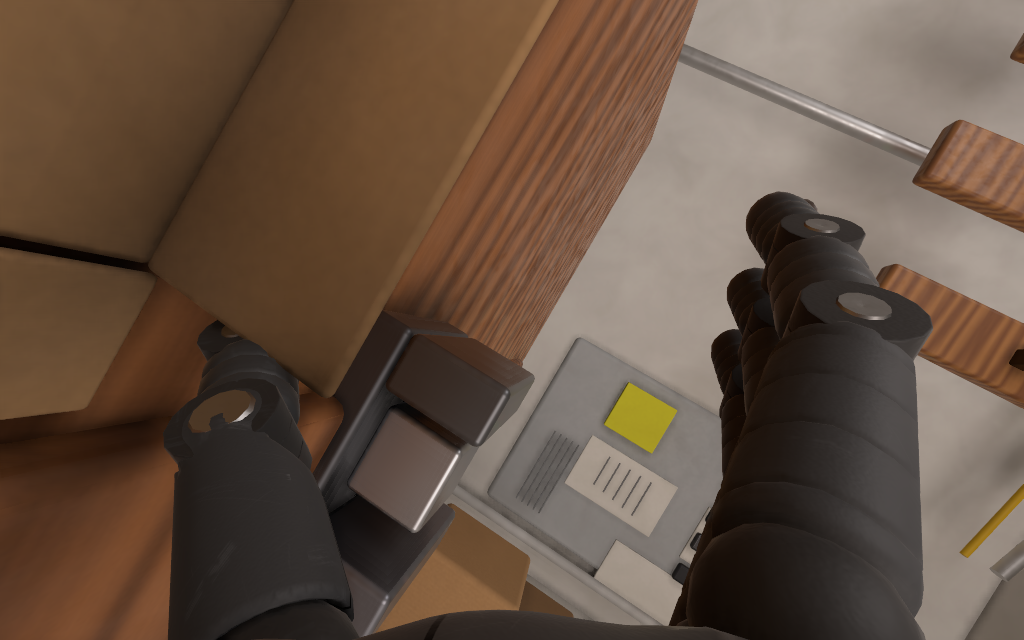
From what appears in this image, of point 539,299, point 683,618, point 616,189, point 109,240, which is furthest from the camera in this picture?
point 616,189

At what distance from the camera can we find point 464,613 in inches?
1.59

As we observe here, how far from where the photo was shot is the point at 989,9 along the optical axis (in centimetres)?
216.4

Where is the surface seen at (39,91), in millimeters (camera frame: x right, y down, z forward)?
(-92, -44, 84)

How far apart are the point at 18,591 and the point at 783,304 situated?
210 millimetres

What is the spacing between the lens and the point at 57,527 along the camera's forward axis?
12.2 centimetres

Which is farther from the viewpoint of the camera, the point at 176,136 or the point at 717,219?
the point at 717,219

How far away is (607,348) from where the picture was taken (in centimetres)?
235.6

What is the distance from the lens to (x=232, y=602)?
0.06m

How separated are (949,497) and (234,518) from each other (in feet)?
9.94

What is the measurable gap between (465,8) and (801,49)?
3.01m

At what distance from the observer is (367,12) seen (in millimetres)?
110

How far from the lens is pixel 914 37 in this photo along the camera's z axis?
7.252 ft

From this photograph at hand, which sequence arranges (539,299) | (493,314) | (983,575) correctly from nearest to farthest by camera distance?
(493,314), (539,299), (983,575)

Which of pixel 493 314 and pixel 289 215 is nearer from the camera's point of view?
pixel 289 215

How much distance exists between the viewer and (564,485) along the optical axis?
7.570 feet

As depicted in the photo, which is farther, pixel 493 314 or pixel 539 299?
pixel 539 299

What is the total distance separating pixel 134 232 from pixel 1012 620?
10.471 feet

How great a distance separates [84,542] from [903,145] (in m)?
2.52

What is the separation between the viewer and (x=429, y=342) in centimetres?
25.7

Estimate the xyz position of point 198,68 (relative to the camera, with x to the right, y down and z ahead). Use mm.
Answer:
(-77, -62, 106)

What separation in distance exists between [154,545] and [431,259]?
205mm

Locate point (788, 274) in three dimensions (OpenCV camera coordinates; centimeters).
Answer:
(5.5, -0.9, 8.6)
